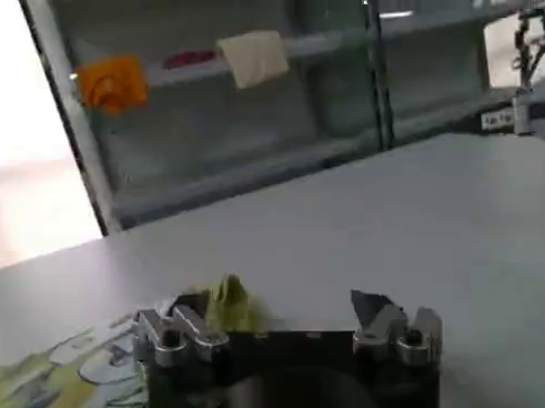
> Tell me which of pixel x=94, y=60 and pixel x=537, y=156 sits nearer to the lens.
Options: pixel x=537, y=156 | pixel x=94, y=60
pixel x=537, y=156
> What's the z-distance of pixel x=21, y=41 from the camera?
Options: 4.7 ft | 7.7 ft
4.7 ft
> quick q: pixel x=512, y=73 under 4 ft from the cam?
Options: No | Yes
No
> Could you estimate how far pixel x=118, y=42 is from the camera?
Options: 4.6 ft | 1.1 ft | 2.8 ft | 1.7 ft
4.6 ft
> Guess how far pixel x=110, y=81 is from the lens.
Options: 7.5 ft | 3.4 ft
3.4 ft
